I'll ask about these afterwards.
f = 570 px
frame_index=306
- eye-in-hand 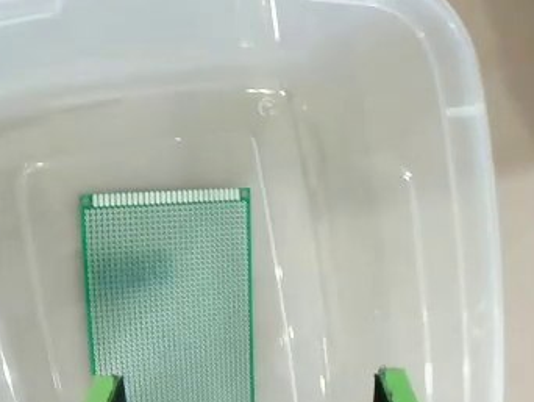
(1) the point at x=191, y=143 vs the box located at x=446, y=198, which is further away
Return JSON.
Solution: {"answer": "point at x=191, y=143"}
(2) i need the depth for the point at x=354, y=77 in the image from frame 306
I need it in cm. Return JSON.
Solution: {"answer_cm": 23.4}
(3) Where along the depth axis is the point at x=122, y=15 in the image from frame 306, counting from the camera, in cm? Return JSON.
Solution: {"answer_cm": 16.5}
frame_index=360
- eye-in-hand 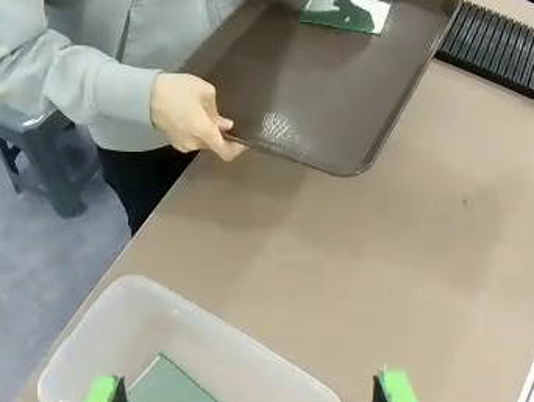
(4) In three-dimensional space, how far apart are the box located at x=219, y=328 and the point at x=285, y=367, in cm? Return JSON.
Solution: {"answer_cm": 8.9}
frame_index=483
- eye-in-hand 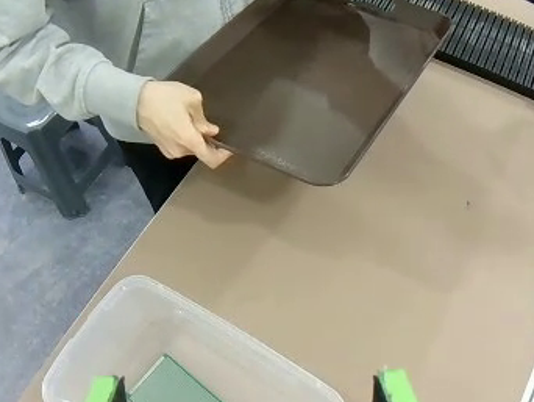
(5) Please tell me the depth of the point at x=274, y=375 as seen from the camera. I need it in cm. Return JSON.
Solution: {"answer_cm": 67.1}
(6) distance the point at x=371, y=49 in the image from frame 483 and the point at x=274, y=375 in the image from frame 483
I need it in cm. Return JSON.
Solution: {"answer_cm": 46.5}
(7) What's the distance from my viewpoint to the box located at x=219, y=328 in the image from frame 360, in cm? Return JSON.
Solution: {"answer_cm": 64.1}
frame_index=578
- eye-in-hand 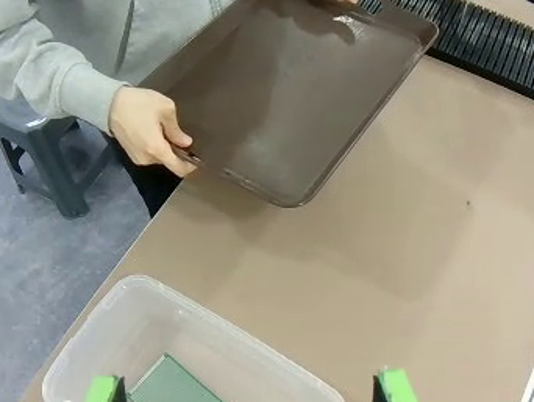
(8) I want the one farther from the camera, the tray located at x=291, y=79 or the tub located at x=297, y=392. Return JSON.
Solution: {"answer": "tray"}
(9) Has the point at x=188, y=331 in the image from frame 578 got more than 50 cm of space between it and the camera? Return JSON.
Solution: {"answer": true}
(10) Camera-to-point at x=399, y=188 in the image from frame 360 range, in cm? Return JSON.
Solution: {"answer_cm": 85.5}
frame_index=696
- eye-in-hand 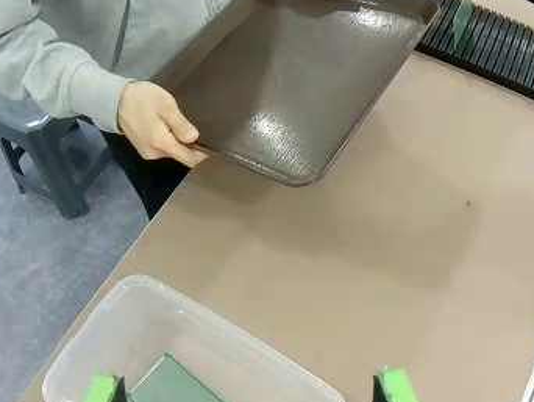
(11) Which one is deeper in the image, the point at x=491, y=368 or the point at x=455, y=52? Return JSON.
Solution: {"answer": "point at x=455, y=52"}
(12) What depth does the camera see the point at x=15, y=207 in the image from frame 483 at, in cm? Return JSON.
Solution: {"answer_cm": 190.7}
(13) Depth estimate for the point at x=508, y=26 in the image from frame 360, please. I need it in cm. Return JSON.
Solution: {"answer_cm": 102.1}
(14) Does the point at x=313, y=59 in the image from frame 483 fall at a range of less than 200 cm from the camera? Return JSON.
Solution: {"answer": true}
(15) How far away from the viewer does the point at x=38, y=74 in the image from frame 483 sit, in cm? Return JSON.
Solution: {"answer_cm": 67.2}
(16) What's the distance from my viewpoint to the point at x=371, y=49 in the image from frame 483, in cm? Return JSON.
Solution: {"answer_cm": 78.0}
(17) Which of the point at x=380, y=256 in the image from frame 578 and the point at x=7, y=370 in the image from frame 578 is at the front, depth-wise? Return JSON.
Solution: {"answer": "point at x=380, y=256 in the image from frame 578"}
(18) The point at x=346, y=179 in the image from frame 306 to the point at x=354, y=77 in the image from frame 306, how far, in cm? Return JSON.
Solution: {"answer_cm": 5.4}
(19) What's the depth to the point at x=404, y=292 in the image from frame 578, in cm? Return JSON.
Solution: {"answer_cm": 77.0}
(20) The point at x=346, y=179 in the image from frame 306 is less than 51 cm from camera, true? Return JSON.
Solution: {"answer": true}
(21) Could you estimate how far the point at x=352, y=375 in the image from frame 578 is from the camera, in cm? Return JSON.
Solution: {"answer_cm": 71.1}
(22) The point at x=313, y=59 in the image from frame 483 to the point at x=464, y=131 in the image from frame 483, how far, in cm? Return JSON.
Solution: {"answer_cm": 31.3}
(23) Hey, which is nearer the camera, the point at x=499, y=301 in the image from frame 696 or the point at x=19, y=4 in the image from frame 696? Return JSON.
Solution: {"answer": "point at x=19, y=4 in the image from frame 696"}
